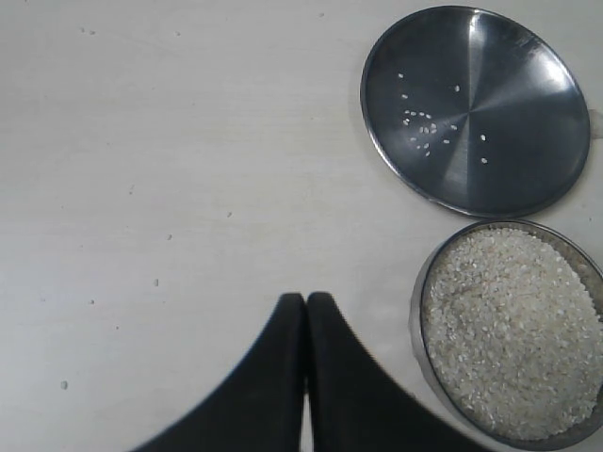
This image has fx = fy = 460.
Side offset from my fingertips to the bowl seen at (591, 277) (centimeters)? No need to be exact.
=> 20 right
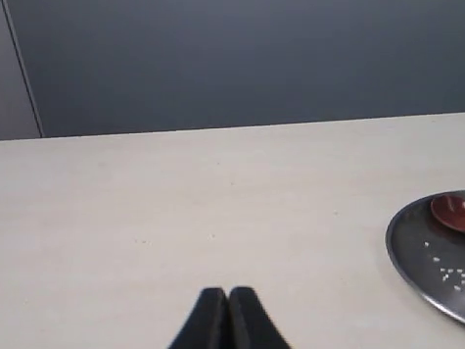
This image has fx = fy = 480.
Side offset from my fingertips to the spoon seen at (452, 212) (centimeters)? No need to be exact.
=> 22 right
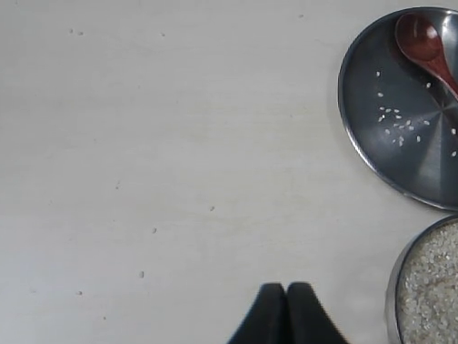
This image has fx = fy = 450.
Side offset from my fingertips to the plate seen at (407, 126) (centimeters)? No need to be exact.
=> 11 right
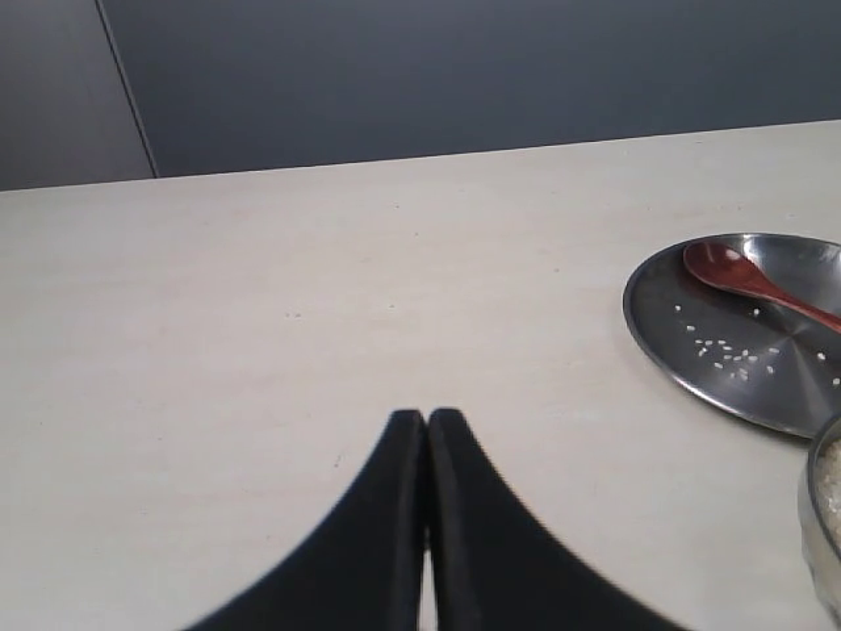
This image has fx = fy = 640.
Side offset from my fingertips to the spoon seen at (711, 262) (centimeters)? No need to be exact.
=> 21 right
